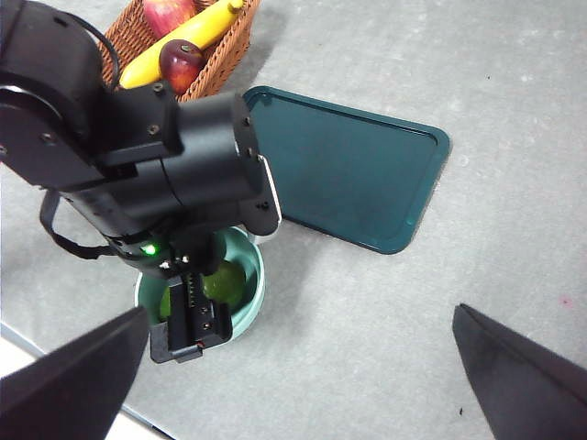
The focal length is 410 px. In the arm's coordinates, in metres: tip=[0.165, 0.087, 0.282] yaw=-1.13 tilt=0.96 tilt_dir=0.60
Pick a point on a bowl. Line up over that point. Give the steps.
Bowl: at (249, 295)
Going straight down, the gripper lands at: (370, 425)
Gap right in the picture ≈ -0.102 m
Gap up in the picture ≈ 0.109 m
Picture right, in the arm's axes = (cos(yaw), sin(yaw)) = (cos(-1.13), sin(-1.13)) = (0.427, -0.904)
Picture up, in the arm's axes = (-sin(yaw), cos(yaw)) = (0.904, 0.427)
Move = gap right · picture right + gap up · picture up = -0.102 · (0.427, -0.904) + 0.109 · (0.904, 0.427) = (0.055, 0.139) m
New position = tip + move = (0.165, 0.087) + (0.055, 0.139) = (0.220, 0.226) m
Distance to move = √(0.055² + 0.139²) = 0.149 m
Lined up already (within 0.02 m)? 0.149 ≥ 0.02, so no
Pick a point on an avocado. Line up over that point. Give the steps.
Avocado: at (225, 281)
Going straight down, the gripper lands at: (370, 425)
Gap right in the picture ≈ -0.115 m
Gap up in the picture ≈ 0.111 m
Picture right, in the arm's axes = (cos(yaw), sin(yaw)) = (cos(-1.13), sin(-1.13)) = (0.427, -0.904)
Picture up, in the arm's axes = (-sin(yaw), cos(yaw)) = (0.904, 0.427)
Move = gap right · picture right + gap up · picture up = -0.115 · (0.427, -0.904) + 0.111 · (0.904, 0.427) = (0.051, 0.151) m
New position = tip + move = (0.165, 0.087) + (0.051, 0.151) = (0.216, 0.238) m
Distance to move = √(0.051² + 0.151²) = 0.159 m
Lined up already (within 0.02 m)? 0.159 ≥ 0.02, so no
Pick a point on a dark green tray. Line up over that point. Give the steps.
Dark green tray: at (354, 173)
Going straight down, the gripper lands at: (370, 425)
Gap right in the picture ≈ 0.005 m, after correcting for the viewing angle (in raw pixels, the point is left of the landing spot)
Gap up in the picture ≈ 0.250 m
Picture right, in the arm's axes = (cos(yaw), sin(yaw)) = (cos(-1.13), sin(-1.13)) = (0.427, -0.904)
Picture up, in the arm's axes = (-sin(yaw), cos(yaw)) = (0.904, 0.427)
Move = gap right · picture right + gap up · picture up = 0.005 · (0.427, -0.904) + 0.250 · (0.904, 0.427) = (0.228, 0.102) m
New position = tip + move = (0.165, 0.087) + (0.228, 0.102) = (0.393, 0.189) m
Distance to move = √(0.228² + 0.102²) = 0.250 m
Lined up already (within 0.02 m)? 0.250 ≥ 0.02, so no
